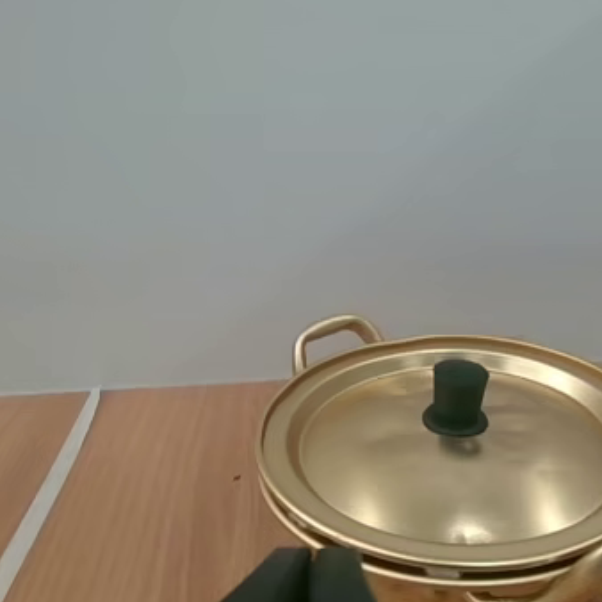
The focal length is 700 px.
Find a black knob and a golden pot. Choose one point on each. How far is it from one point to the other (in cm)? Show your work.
Black knob: at (455, 414), depth ≈ 27.8 cm
Golden pot: at (490, 469), depth ≈ 26.6 cm
Gap across the image ≈ 2.4 cm
Depth gap = 27.8 − 26.6 = 1.2 cm
Straight-line distance = √(gap across the image² + depth gap²) = √(2.4² + 1.2²) = 2.7 cm
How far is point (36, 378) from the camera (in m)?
0.476
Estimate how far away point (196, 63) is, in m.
0.387
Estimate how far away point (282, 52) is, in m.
0.389
